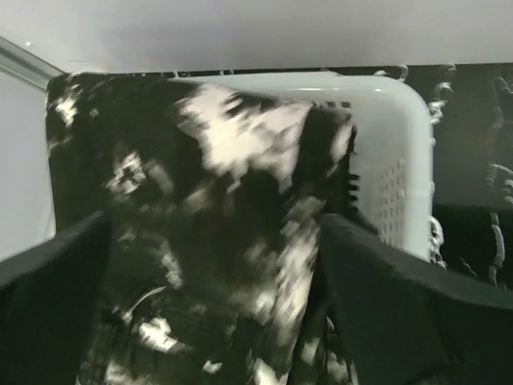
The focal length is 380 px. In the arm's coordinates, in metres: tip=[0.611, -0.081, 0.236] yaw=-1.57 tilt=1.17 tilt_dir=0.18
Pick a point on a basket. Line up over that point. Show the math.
Basket: pixel (392, 157)
Spot straight below the gripper: (305, 251)
Offset right in the picture: about 0.073 m
Offset up in the picture: about 0.057 m
Picture right, in the arm's axes = (cos(yaw), sin(yaw)) = (cos(-1.57), sin(-1.57)) = (0.001, -1.000)
Picture up, in the arm's axes = (-sin(yaw), cos(yaw)) = (1.000, 0.001)
Move = offset right * picture right + offset up * picture up = 0.073 * (0.001, -1.000) + 0.057 * (1.000, 0.001) = (0.057, -0.073) m
Goal = tip + move = (0.611, -0.081) + (0.057, -0.073) = (0.668, -0.154) m
Distance to move = sqrt(0.057^2 + (-0.073)^2) = 0.093 m
Lined up before moving (within 0.02 m)? 0.093 >= 0.02, so no
